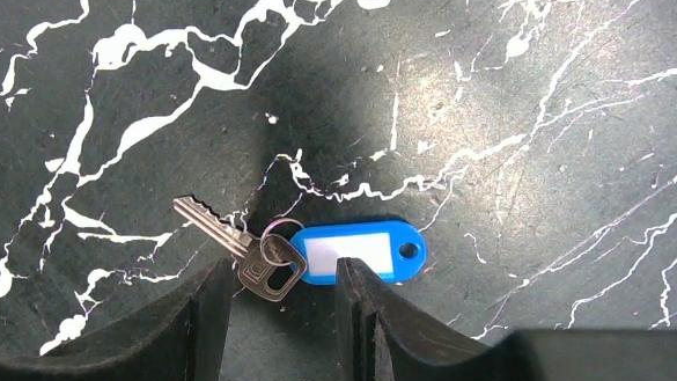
Prompt: If the silver key at <254, 270> and the blue key at <392, 249> swapped places, which way would the silver key at <254, 270> have to move across the image, right or left?
Response: Right

Prompt: In a left-right flipped copy of this picture, which side would the blue key at <392, 249> be on relative to the silver key at <254, 270>, right or left?
Response: Left

